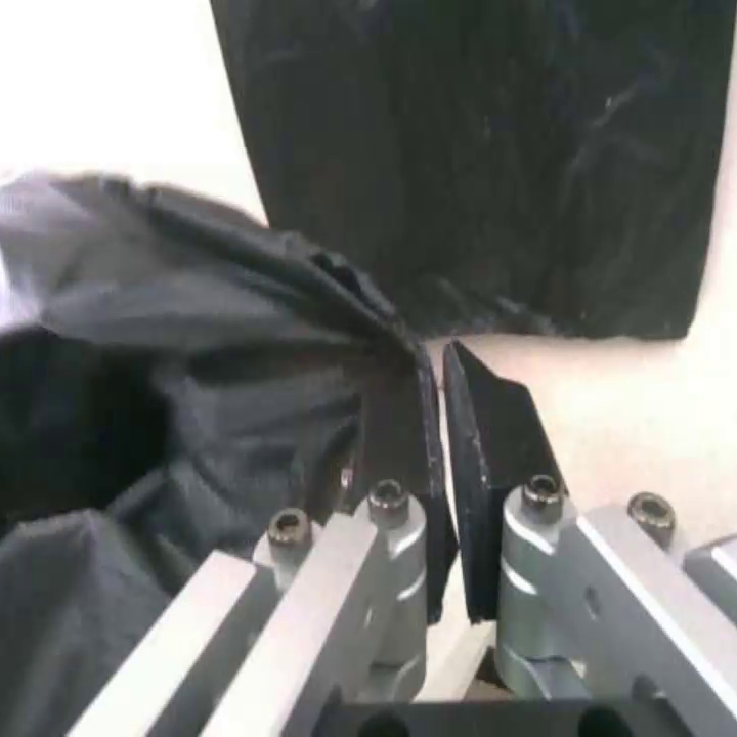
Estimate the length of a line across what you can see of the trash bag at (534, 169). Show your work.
Physical span ≈ 30.2 cm
Opposite edges: (254, 169), (717, 169)
Apparent span = 717 − 254 = 463 px
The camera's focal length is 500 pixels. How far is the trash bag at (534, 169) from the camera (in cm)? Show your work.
Depth = focal length × physical span / apparent span = 500 × 30.2 / 463 = 32.6 cm
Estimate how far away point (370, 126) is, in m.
0.33
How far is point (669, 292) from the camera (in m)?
0.34
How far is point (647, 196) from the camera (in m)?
0.31
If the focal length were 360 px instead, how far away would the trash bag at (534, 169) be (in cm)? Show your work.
Depth = focal length × physical span / apparent span = 360 × 30.2 / 463 = 23.5 cm
